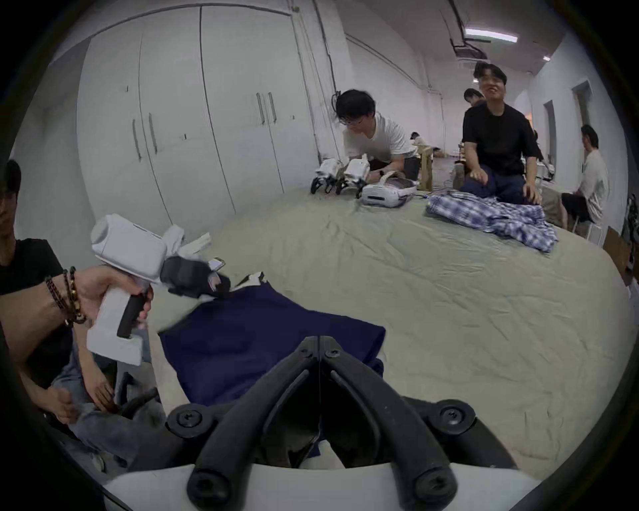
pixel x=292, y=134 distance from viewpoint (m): 1.406
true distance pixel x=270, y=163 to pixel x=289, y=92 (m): 0.701
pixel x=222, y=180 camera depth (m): 1.115
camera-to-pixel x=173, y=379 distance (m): 0.213
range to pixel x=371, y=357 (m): 0.221
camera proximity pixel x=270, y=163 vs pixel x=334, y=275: pixel x=334, y=275
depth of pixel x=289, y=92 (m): 1.220
